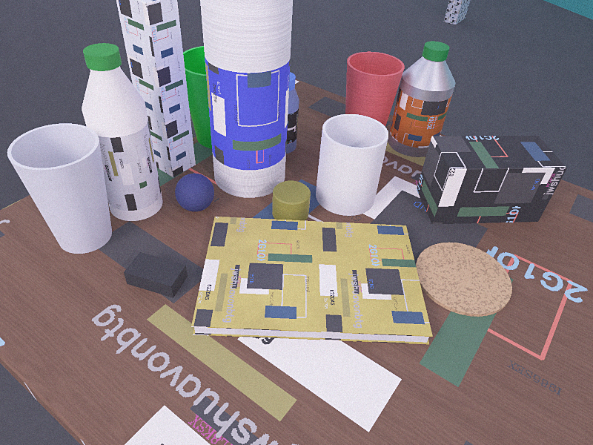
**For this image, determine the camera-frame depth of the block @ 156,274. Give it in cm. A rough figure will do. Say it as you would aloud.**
Forty-four centimetres

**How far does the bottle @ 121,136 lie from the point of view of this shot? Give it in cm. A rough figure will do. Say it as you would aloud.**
Forty-four centimetres

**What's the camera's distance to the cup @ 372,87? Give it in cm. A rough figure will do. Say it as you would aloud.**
Fifty-seven centimetres

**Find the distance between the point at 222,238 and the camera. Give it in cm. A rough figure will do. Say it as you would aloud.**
Forty-eight centimetres

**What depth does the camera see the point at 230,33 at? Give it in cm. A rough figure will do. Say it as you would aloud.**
Forty-two centimetres

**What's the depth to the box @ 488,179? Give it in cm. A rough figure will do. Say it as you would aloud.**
Fifty centimetres

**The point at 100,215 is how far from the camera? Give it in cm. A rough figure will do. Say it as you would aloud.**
Forty-six centimetres

